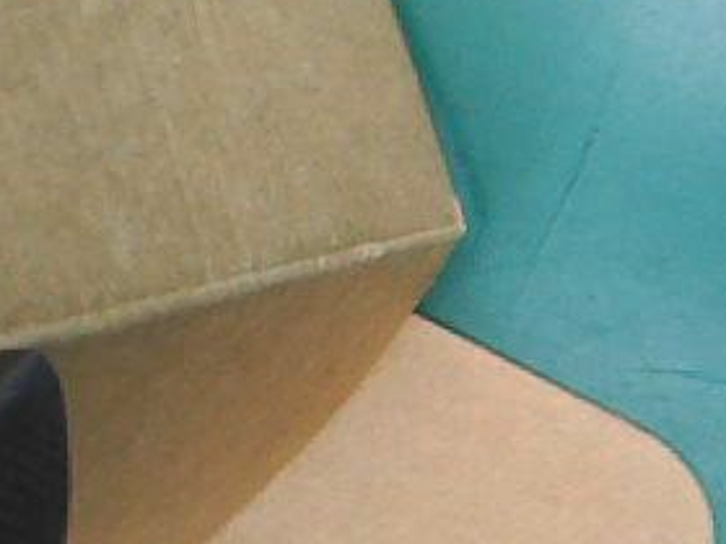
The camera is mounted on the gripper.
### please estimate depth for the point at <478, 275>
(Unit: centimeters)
Maybe 25.5 cm.

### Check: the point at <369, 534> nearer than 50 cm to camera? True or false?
true

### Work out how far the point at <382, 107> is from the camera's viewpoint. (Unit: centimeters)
22.2 cm, roughly.

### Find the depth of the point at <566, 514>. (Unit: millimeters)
255 mm or so.

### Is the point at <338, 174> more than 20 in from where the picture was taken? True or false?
false

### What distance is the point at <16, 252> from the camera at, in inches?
About 5.2 in from the camera.

